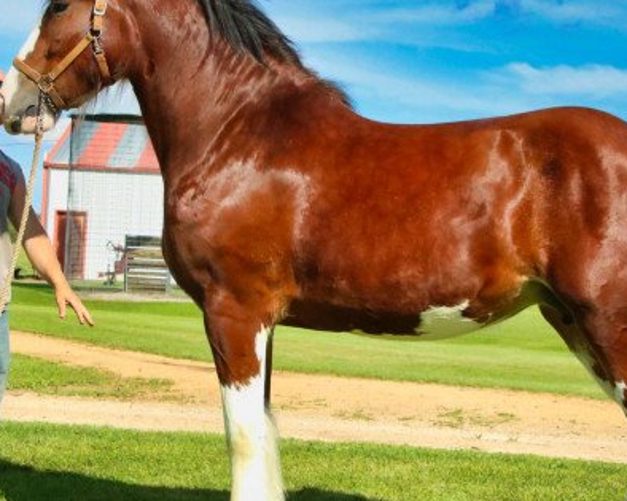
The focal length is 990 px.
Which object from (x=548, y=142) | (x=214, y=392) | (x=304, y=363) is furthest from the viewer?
(x=304, y=363)

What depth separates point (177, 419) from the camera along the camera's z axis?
10.3m

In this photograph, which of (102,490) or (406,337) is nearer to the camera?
(406,337)

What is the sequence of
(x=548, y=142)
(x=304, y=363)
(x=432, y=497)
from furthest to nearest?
1. (x=304, y=363)
2. (x=432, y=497)
3. (x=548, y=142)

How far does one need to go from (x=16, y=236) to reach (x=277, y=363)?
392 inches

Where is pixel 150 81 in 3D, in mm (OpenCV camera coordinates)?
(-834, -866, 5138)

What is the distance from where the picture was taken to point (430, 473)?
733cm

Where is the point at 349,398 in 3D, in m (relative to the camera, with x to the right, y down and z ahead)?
(0.44, 1.80, 12.04)

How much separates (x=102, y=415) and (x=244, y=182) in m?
6.12

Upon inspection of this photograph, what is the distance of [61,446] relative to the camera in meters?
8.06

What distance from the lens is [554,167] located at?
14.6 ft

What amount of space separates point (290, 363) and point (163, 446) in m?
7.18

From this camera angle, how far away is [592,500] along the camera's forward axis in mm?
6518

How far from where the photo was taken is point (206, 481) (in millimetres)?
7037

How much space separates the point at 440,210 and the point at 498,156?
0.38 metres

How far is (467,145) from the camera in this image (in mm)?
4614

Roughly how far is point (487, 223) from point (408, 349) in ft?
48.3

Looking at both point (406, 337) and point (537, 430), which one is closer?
point (406, 337)

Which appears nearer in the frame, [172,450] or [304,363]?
[172,450]

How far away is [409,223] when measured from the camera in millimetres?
4513

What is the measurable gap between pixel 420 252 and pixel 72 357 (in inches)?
440

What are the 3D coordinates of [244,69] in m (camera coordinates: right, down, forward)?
(-0.35, -0.93, 5.12)

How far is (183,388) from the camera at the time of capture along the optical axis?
1240cm
